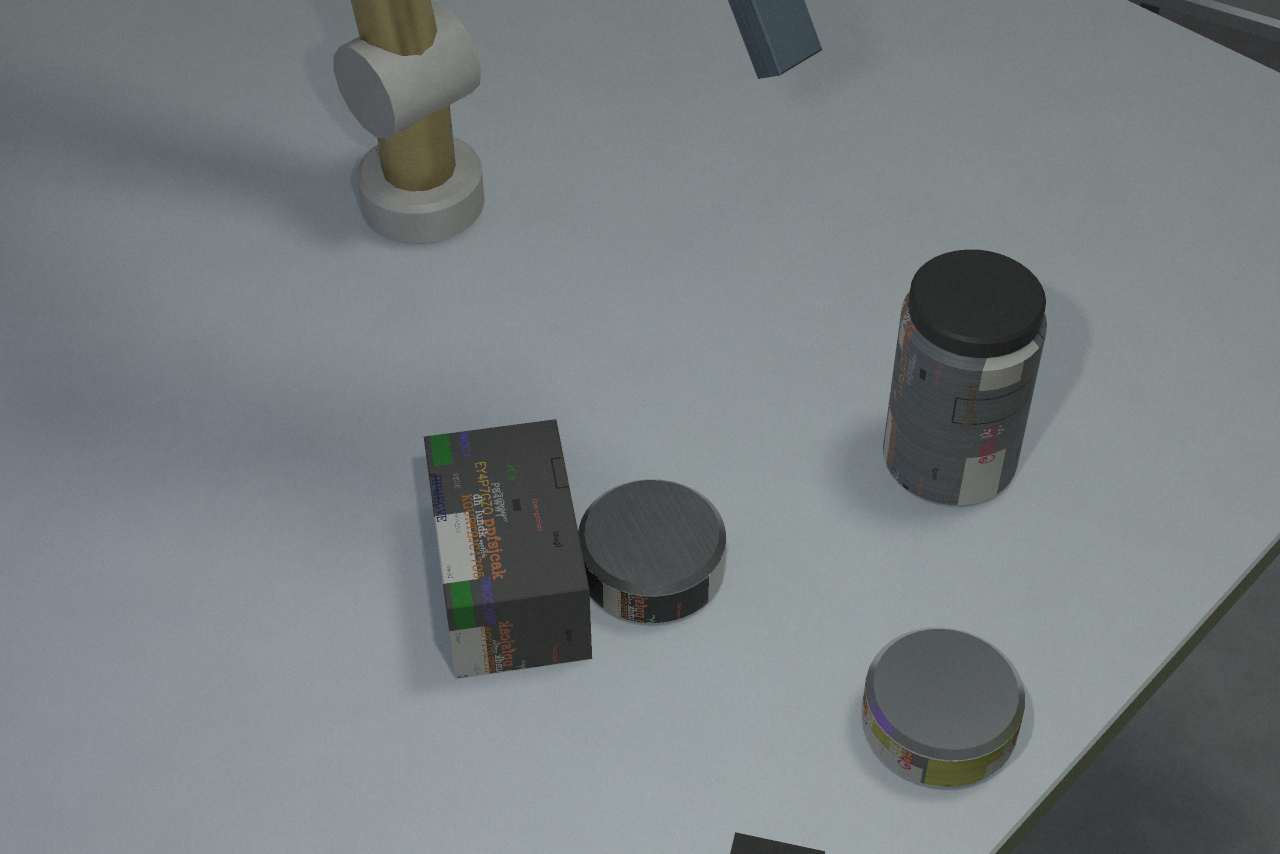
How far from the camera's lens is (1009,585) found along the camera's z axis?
3.647ft

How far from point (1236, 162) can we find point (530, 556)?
24.87 inches

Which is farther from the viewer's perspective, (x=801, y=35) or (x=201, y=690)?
(x=201, y=690)

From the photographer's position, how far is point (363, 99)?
1.236m

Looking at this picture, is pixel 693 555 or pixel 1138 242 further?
pixel 1138 242

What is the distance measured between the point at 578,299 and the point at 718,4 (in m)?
0.341

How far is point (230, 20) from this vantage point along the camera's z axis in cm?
147.8

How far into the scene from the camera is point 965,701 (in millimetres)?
1017

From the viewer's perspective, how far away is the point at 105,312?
1.265 m

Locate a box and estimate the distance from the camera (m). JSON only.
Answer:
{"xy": [508, 549], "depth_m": 1.047}

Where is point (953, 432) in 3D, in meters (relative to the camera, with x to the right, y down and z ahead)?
(0.179, 0.003, 1.097)

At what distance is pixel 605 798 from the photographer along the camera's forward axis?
101.9cm

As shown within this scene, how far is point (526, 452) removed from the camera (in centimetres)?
109.4

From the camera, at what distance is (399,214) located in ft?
4.214

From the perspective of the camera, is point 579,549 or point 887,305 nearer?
point 579,549

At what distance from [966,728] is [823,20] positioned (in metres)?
0.664

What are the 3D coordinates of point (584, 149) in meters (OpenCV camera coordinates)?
(-0.040, -0.199, 1.373)

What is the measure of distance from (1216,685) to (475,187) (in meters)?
1.206
